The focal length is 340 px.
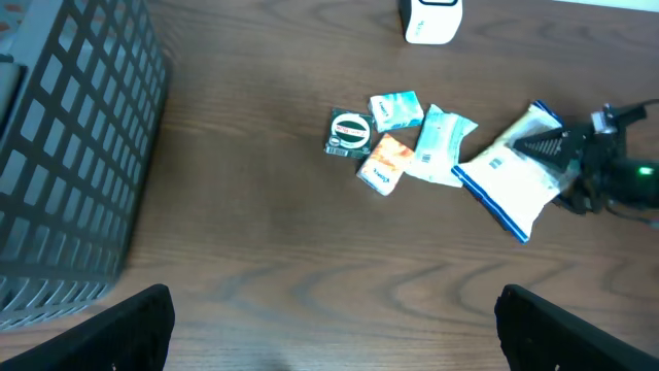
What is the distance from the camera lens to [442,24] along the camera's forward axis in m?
0.549

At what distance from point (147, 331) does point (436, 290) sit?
1.370ft

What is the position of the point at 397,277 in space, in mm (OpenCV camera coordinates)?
(87, 121, 442)

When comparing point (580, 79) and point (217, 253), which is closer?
point (217, 253)

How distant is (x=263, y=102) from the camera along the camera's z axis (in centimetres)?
50.3

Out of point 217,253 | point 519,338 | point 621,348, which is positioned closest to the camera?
point 621,348

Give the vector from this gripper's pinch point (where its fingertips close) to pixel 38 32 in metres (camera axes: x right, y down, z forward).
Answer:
(-0.185, -0.131, 0.114)

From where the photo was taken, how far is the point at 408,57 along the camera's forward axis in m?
0.571

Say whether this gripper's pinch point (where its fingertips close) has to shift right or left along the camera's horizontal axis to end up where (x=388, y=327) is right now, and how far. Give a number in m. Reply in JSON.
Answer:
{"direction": "right", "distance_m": 0.072}

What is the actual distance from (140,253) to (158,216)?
0.158ft

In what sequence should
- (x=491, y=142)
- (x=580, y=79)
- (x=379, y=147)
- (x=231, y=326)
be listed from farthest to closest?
(x=580, y=79) > (x=491, y=142) > (x=379, y=147) > (x=231, y=326)

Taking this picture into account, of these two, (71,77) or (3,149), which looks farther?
(71,77)

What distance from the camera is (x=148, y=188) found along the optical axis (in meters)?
0.437

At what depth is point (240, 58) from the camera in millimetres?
524

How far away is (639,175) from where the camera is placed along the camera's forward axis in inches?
14.75

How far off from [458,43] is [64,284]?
64.8 cm

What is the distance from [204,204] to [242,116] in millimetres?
140

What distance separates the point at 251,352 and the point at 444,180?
1.112 feet

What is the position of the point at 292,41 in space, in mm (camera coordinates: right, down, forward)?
(-65, -238, 549)

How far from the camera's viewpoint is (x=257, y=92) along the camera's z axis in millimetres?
508

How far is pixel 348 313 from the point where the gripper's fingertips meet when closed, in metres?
0.348

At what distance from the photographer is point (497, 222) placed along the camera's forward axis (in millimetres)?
489

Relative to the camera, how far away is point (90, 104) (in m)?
0.269

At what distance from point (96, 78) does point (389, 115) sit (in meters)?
0.355

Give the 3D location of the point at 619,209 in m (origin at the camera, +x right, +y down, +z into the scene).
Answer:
(0.344, 0.028, 0.396)

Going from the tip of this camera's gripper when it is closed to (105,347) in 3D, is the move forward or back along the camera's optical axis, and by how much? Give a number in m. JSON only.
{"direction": "back", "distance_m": 0.027}
